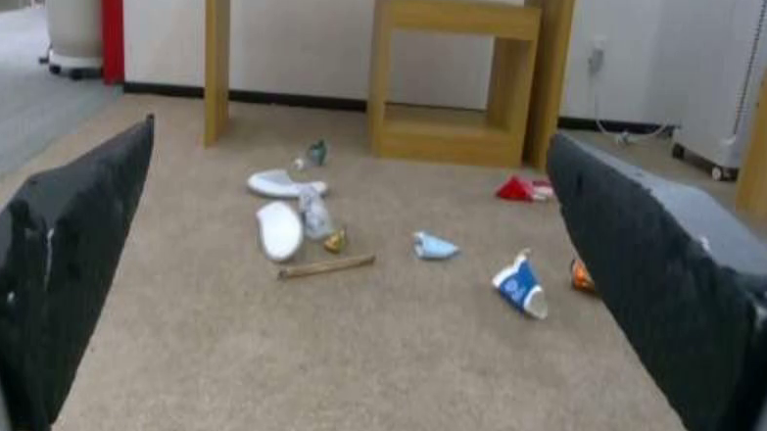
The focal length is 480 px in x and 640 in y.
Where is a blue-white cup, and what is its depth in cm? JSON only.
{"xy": [520, 285], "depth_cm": 105.8}
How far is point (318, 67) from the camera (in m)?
2.360
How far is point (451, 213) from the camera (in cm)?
146.6
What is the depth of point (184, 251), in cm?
116.8
